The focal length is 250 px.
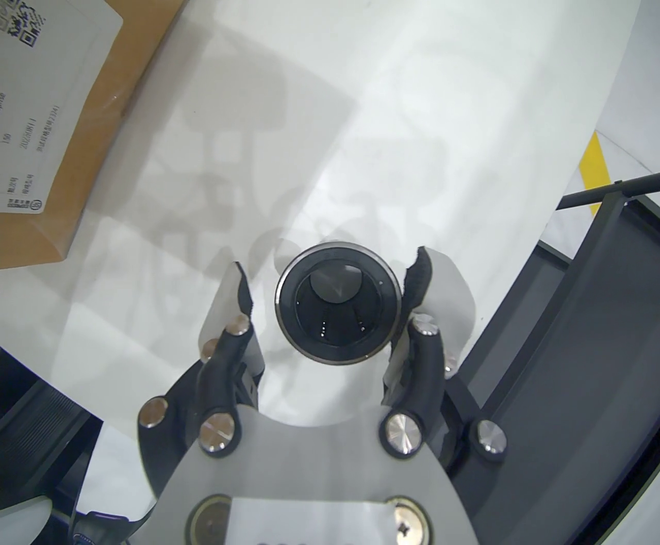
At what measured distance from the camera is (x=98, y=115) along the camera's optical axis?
5.82 inches

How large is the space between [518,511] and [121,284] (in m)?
0.68

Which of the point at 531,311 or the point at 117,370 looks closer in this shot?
the point at 117,370

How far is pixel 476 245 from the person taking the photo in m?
0.16

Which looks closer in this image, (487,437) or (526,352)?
(487,437)

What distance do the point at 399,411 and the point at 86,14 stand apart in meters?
0.22

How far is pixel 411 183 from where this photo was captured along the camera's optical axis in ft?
0.51

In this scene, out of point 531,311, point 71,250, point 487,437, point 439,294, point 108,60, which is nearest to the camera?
point 487,437

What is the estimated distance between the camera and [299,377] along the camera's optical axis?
6.94 inches

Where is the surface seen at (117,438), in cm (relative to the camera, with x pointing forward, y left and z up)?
(44.2, 38.7, -33.8)

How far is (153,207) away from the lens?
172 millimetres

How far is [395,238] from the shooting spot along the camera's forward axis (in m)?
0.16

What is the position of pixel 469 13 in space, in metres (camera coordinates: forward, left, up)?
(0.141, -0.096, 0.159)

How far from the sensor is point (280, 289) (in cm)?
10.0

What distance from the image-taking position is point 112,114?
15.6cm

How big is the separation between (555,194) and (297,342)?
0.19 m

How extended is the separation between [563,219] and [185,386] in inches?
41.18
